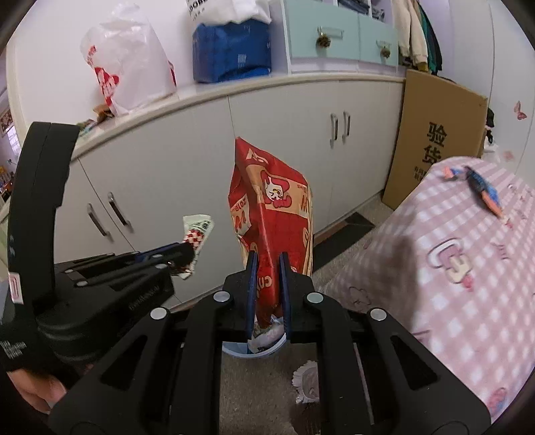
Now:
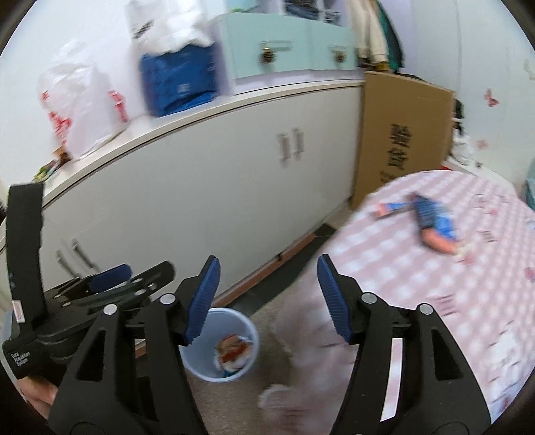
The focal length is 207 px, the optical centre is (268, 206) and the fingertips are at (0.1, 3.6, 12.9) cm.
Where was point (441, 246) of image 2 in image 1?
[493, 207]
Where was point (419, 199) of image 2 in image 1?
[472, 171]
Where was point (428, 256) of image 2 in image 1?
[484, 214]
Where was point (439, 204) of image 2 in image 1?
[486, 179]
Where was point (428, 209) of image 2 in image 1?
[481, 179]
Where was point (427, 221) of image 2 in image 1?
[482, 185]
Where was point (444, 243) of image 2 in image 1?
[495, 205]
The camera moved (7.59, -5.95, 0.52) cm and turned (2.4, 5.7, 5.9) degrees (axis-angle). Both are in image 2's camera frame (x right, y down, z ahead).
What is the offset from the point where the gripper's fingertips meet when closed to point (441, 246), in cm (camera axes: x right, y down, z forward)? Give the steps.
In image 1: (493, 207)
Lens distortion: too large to triangulate
Estimated depth: about 15.1 cm
Right of the camera: about 17.5 cm
Down from the camera: about 4.0 cm
From the fingertips = (right, down, depth) - fingertips = (17.5, 4.0, 15.1) - (0.1, 3.6, 12.9) = (17.4, 0.4, 2.2) cm
Between the fingers? no
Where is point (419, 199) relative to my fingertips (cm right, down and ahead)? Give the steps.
In image 1: (472, 171)
Lens distortion: too large to triangulate
Estimated depth: about 19.8 cm
Right of the camera: about 18.0 cm
Down from the camera: about -0.8 cm
From the fingertips = (right, down, depth) - fingertips = (18.0, -0.8, 19.8) - (0.1, 3.6, 12.9) = (17.9, -4.4, 6.9) cm
Between the fingers? no
